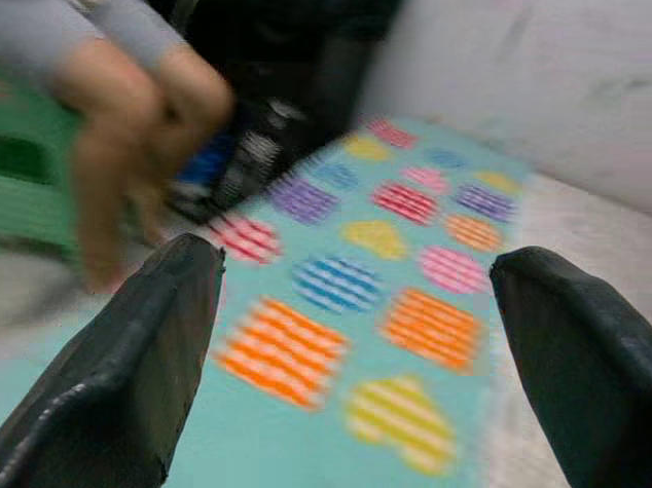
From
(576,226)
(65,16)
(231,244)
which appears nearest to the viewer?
(231,244)

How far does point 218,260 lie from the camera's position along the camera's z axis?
0.311ft

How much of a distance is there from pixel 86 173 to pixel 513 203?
3.158 feet

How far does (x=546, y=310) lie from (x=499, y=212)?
0.972m

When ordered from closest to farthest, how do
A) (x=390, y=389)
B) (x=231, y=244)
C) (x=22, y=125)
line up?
1. (x=390, y=389)
2. (x=231, y=244)
3. (x=22, y=125)

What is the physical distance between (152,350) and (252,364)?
445 millimetres

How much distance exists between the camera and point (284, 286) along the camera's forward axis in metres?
0.612

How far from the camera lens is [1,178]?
92.6 centimetres

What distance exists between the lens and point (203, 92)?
2.989 feet

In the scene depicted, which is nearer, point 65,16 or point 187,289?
point 187,289

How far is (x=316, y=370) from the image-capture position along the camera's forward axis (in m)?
0.501

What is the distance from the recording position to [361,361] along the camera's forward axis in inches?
20.83

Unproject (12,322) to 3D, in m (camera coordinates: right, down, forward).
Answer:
(-0.674, 0.168, 0.898)

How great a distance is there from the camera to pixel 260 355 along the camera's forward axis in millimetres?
498

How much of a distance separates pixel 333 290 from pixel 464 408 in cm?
23.7

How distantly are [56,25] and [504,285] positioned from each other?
35.76 inches

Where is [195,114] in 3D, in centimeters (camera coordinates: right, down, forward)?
(-29.5, -29.4, 94.3)

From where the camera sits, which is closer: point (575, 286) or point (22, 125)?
point (575, 286)

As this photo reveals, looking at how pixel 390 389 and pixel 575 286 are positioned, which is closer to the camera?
pixel 575 286

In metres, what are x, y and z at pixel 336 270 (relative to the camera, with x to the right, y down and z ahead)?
(0.017, 0.043, 0.670)

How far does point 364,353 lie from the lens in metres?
0.540

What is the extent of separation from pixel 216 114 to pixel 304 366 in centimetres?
67.0

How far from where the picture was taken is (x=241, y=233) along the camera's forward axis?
0.688 m
